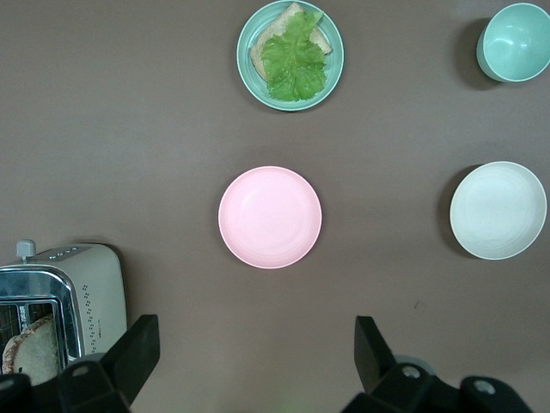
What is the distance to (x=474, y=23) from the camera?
636 millimetres

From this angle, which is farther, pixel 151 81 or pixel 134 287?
pixel 134 287

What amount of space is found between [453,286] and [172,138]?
2.117 feet

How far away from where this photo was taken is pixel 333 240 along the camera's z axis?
0.67 meters

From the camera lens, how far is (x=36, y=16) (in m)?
0.61

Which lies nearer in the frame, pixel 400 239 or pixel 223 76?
pixel 223 76

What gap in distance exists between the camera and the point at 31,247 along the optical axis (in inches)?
21.39

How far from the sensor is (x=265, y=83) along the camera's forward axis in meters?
0.62

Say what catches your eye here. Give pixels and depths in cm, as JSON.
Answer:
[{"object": "pink plate", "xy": [271, 218], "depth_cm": 65.8}]

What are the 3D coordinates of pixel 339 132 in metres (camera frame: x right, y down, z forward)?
(0.120, -0.151, 0.650)

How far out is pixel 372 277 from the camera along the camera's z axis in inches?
26.95

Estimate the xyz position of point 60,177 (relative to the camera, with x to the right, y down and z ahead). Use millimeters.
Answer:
(-422, -63, 642)

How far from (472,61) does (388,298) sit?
0.50 metres

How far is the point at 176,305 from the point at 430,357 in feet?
1.80

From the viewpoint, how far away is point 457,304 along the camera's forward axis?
0.70m

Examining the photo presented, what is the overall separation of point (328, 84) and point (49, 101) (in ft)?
1.74

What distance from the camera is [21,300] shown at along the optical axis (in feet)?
1.63
